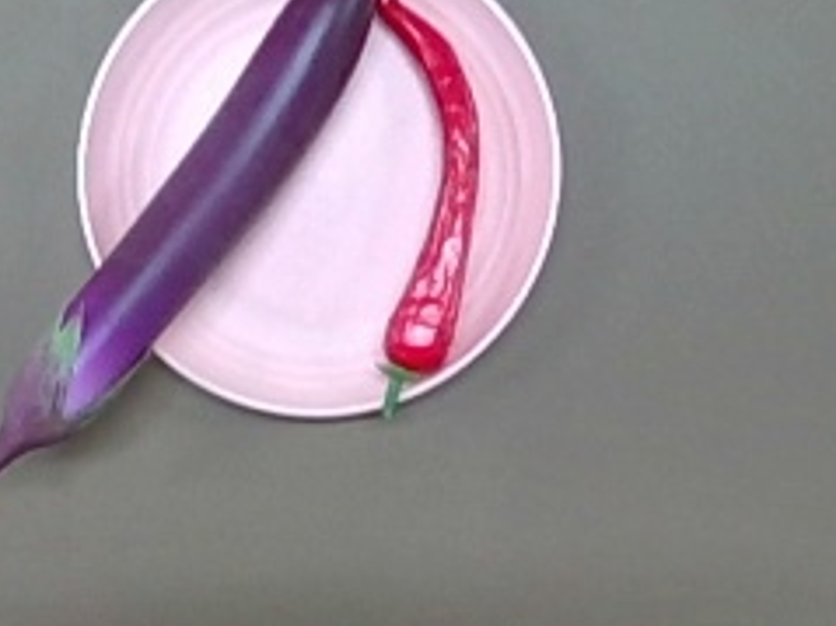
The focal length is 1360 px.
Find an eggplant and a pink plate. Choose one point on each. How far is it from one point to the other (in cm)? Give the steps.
Eggplant: at (267, 120), depth ≈ 54.0 cm
Pink plate: at (285, 330), depth ≈ 58.1 cm
Gap across the image ≈ 8.0 cm
Depth gap = 58.1 − 54.0 = 4.1 cm
Straight-line distance = √(gap across the image² + depth gap²) = √(8.0² + 4.1²) = 9.0 cm
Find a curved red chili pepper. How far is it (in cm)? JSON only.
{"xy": [424, 326], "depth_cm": 55.8}
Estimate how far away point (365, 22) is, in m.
0.551
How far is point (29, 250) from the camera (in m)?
0.588
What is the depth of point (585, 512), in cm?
59.2
